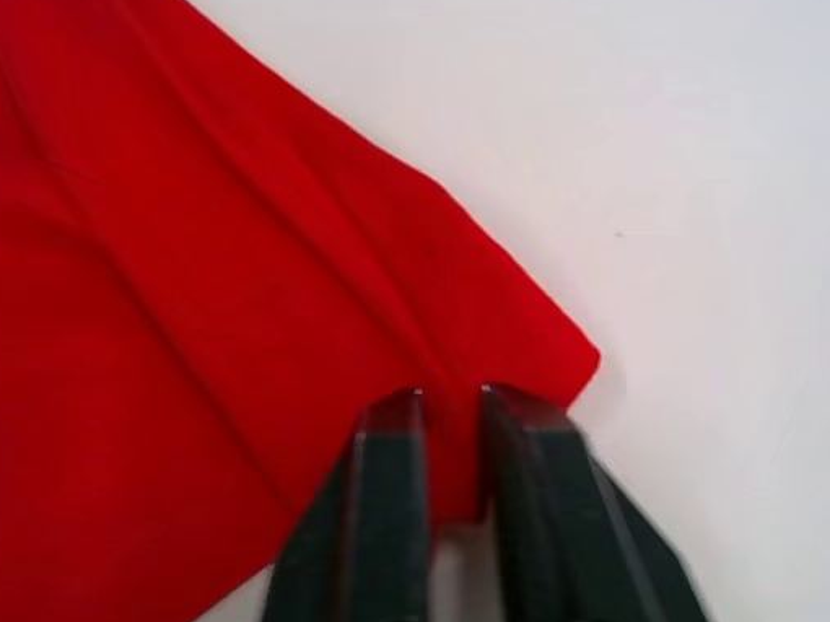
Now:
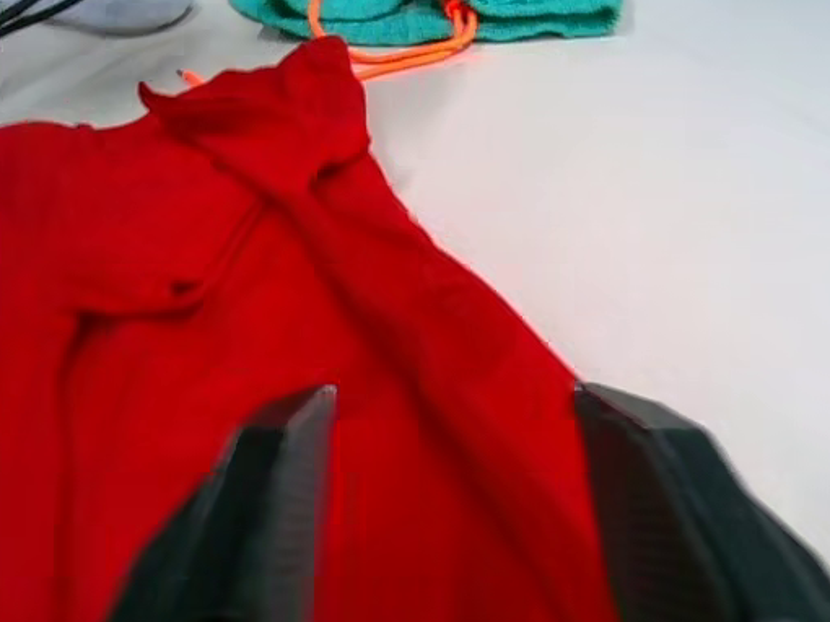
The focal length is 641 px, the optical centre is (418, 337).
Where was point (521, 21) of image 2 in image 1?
out of view
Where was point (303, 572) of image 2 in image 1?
on the gripper
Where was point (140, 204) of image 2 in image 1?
out of view
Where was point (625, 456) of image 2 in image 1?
on the gripper
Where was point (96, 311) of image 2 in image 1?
out of view
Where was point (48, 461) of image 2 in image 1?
out of view
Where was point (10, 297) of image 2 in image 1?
out of view
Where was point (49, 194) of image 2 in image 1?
out of view
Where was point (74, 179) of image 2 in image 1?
out of view
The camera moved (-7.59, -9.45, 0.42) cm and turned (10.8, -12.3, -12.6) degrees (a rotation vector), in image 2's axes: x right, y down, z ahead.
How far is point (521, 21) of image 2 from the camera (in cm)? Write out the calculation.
Same point in image 1: out of view, so can't triangulate
Depth ≈ 38.7 cm
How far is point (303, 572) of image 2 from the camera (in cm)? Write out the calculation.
Same point in image 1: it moves with the camera, so can't triangulate
Depth ≈ 7.8 cm
